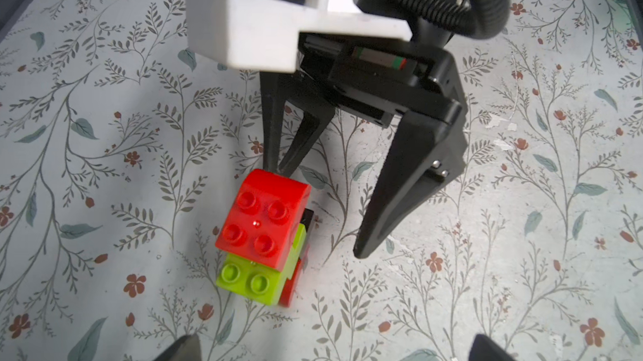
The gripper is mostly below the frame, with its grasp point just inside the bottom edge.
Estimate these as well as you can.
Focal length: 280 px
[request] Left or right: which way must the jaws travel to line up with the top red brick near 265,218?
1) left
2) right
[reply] 1) left
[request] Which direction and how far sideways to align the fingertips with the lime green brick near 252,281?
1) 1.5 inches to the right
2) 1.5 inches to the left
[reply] 2) 1.5 inches to the left
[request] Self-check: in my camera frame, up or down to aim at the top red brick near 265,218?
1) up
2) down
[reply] 1) up
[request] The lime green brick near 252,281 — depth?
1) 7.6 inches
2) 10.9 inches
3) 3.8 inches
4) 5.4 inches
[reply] 4) 5.4 inches
